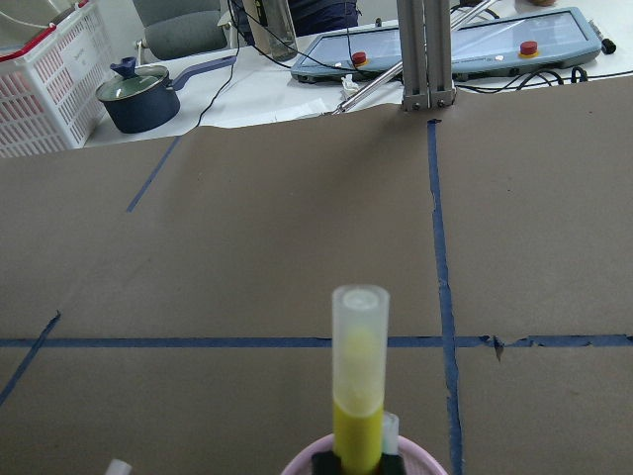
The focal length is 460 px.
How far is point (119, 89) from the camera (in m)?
1.008
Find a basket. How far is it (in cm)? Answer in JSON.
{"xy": [51, 111], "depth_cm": 93.2}
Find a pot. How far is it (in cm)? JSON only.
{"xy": [139, 98], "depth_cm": 98.6}
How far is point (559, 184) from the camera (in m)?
0.470
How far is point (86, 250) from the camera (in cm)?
56.9
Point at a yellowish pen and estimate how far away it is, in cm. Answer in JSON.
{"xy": [359, 306], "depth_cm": 14.4}
